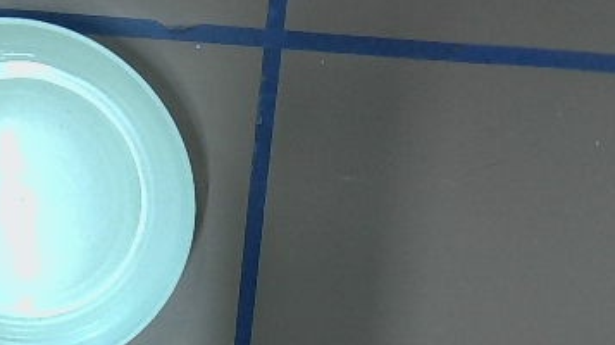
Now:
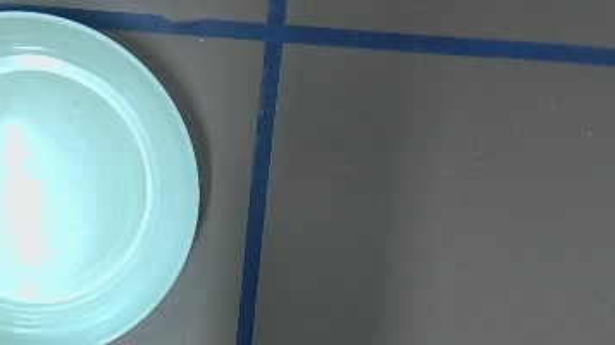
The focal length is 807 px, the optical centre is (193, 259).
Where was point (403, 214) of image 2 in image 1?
[405, 225]
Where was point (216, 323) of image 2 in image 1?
[212, 336]
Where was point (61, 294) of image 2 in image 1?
[53, 307]
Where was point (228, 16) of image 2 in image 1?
[225, 22]
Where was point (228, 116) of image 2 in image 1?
[225, 125]
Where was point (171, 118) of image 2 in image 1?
[166, 128]
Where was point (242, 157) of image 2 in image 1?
[239, 167]
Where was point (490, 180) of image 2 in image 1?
[494, 190]
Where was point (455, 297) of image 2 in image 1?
[458, 310]
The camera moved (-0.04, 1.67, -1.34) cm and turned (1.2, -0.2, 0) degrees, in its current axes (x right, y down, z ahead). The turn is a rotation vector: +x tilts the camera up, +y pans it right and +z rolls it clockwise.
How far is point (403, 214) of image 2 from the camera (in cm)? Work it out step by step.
Match in image 1: (405, 225)
Lens distortion: small
Without the rotation = (405, 225) rotated by (-1.2, 0.2, 0) degrees = (408, 242)
Disparity in y = 242 - 214 = 28 px
Pixels from centre = 242 - 259 = -17 px
Depth = (focal length × move down - pixels from centre × move ahead) / disparity = (807 × 1.67 - (-17) × (-1.34)) / 28 = (1347.69 - 22.78) / 28 = 1324.91 / 28 = 47.3 cm
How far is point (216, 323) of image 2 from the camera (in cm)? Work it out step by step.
Match in image 1: (212, 336)
Lens distortion: small
Without the rotation = (212, 336) rotated by (-1.2, 0.2, 0) degrees = (215, 353)
Disparity in y = 353 - 323 = 30 px
Pixels from centre = 353 - 259 = 94 px
Depth = (focal length × move down - pixels from centre × move ahead) / disparity = (807 × 1.67 - 94 × (-1.34)) / 30 = (1347.69 - (-125.96)) / 30 = 1473.65 / 30 = 49.1 cm
